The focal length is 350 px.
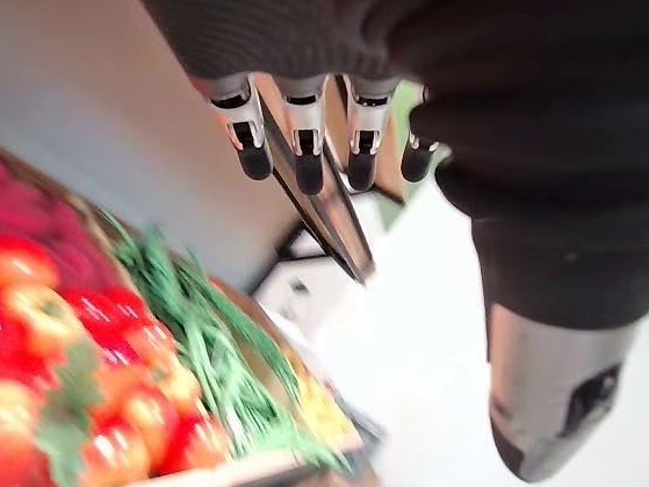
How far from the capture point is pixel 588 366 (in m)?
0.065

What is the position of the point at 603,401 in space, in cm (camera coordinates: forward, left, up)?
(7.0, -6.0, -3.4)

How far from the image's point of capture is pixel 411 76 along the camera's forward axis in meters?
0.064

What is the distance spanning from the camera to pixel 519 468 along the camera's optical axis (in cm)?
8.8

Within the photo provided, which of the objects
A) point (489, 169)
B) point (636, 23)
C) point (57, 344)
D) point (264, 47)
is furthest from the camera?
point (57, 344)

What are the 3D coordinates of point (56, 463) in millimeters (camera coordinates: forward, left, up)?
(104, 79, -65)

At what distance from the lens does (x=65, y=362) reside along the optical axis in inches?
5.02

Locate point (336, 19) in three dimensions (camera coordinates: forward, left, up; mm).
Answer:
(66, -2, 40)

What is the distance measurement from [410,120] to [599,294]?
0.047 metres

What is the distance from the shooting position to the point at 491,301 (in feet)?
0.240

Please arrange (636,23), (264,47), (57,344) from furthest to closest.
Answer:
(57,344)
(264,47)
(636,23)

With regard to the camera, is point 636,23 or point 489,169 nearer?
point 636,23

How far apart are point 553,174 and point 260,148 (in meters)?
0.127

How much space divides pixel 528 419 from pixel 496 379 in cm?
1.1

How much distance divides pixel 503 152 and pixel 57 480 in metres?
0.142

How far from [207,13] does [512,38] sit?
58 millimetres

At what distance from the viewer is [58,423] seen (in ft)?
0.370

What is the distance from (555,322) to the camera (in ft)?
0.208

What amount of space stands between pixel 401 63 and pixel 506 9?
2.2 cm

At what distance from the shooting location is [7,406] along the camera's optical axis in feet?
0.315

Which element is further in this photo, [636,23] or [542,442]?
[542,442]

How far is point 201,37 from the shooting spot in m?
0.081
